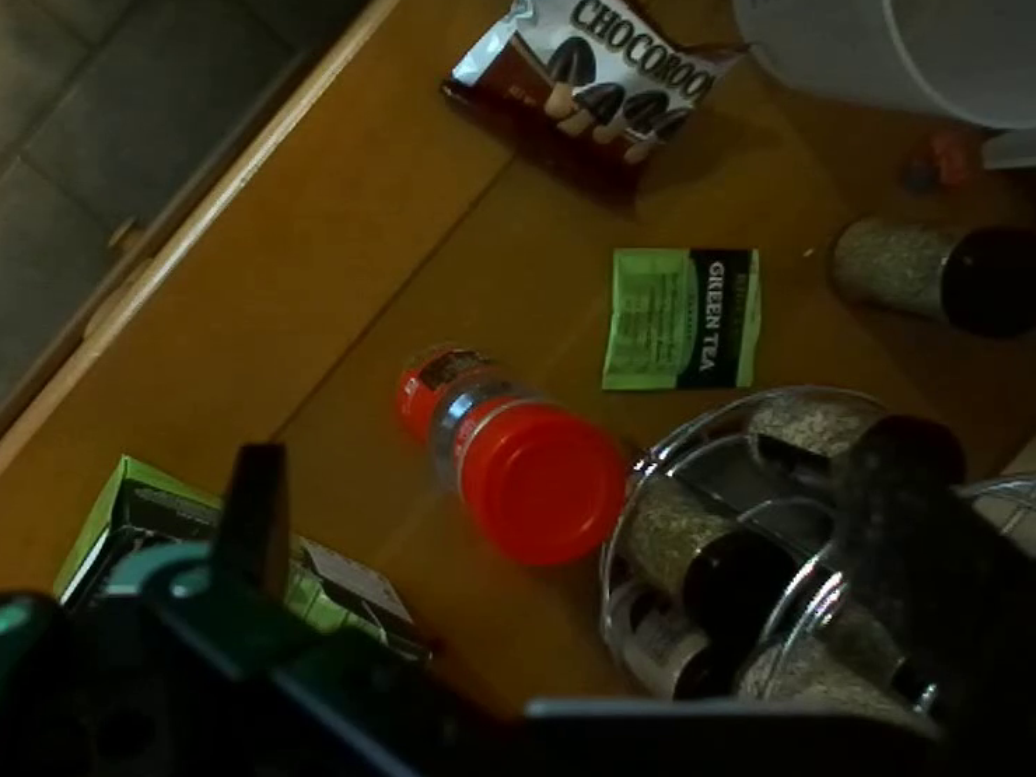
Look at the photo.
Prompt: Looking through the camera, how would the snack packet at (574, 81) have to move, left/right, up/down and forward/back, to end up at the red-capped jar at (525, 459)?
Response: left: 32 mm / down: 146 mm / back: 79 mm

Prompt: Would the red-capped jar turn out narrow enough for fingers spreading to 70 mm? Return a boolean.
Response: true

